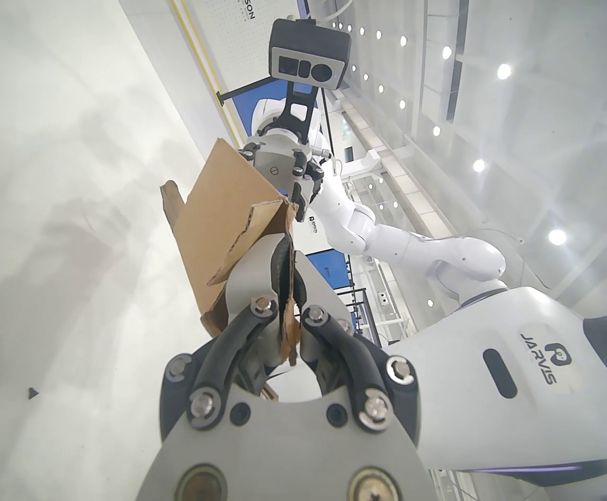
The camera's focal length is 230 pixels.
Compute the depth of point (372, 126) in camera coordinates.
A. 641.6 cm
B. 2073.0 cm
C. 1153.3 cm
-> A
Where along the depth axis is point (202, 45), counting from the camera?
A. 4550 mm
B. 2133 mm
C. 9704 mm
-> B
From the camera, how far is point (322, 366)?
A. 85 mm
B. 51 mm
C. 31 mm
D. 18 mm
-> A
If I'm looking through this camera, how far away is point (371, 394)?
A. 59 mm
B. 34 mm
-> A
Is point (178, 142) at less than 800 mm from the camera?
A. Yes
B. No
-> A
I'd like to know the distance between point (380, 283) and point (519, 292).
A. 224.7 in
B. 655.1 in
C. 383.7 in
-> A
